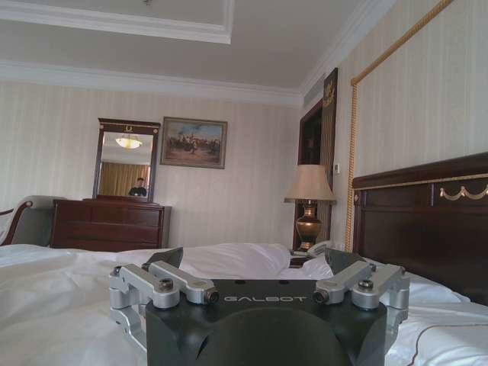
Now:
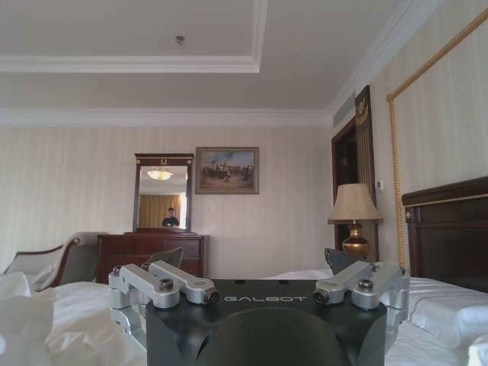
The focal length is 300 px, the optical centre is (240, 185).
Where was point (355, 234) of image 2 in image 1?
[309, 213]
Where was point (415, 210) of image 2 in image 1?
[363, 194]
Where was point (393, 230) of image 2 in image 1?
[343, 212]
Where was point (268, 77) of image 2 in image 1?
[239, 50]
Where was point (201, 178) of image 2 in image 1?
[167, 148]
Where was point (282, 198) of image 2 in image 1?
[247, 175]
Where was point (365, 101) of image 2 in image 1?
[332, 83]
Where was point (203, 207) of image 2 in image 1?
[167, 178]
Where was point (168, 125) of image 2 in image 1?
[136, 91]
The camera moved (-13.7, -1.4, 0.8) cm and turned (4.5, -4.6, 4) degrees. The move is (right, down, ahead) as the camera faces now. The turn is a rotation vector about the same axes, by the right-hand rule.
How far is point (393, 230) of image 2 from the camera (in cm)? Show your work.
Match in image 1: (343, 212)
Lens distortion: small
With the camera's turn undone = (343, 212) rotated by (-4.5, 4.6, -4) degrees = (374, 229)
Shift in x = 374 - 393 = -19 px
Pixels from centre = 374 - 240 = 134 px
Depth = (focal length * move right - pixels from centre * move ahead) / shift = (300 * (-13.7) - 134 * 0.8) / (-19) = (-4110 - 107.2) / (-19) = -4217.2 / (-19) = 222.0 cm
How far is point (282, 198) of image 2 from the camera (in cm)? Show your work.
Match in image 1: (247, 175)
Lens distortion: small
With the camera's turn undone = (247, 175) rotated by (-4.5, 4.6, -4) degrees = (271, 197)
Shift in x = 271 - 282 = -11 px
Pixels from centre = 271 - 240 = 31 px
Depth = (focal length * move right - pixels from centre * move ahead) / shift = (300 * (-13.7) - 31 * 0.8) / (-11) = (-4110 - 24.8) / (-11) = -4134.8 / (-11) = 375.9 cm
